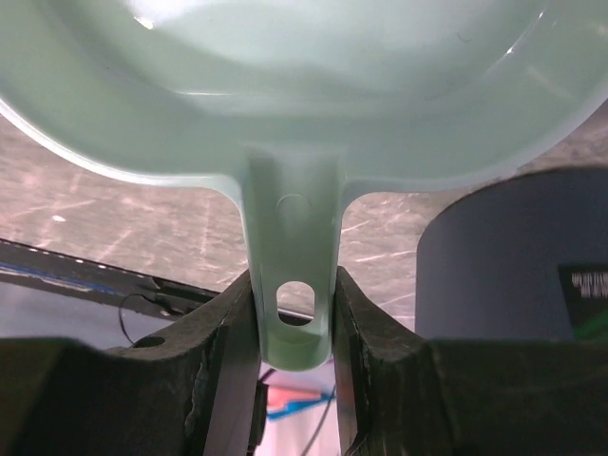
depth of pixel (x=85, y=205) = 27.8cm
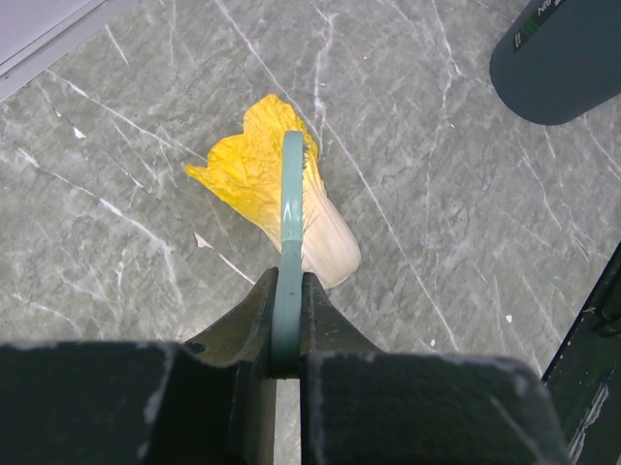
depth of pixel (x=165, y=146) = 45.6cm
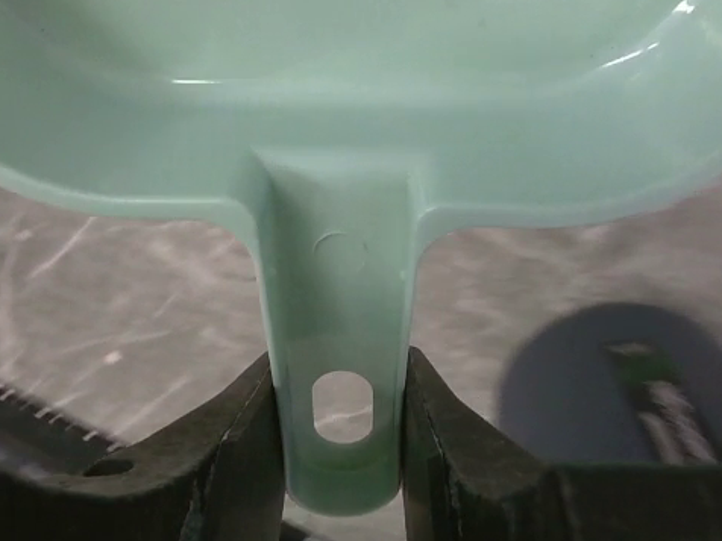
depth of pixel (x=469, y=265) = 38.5cm
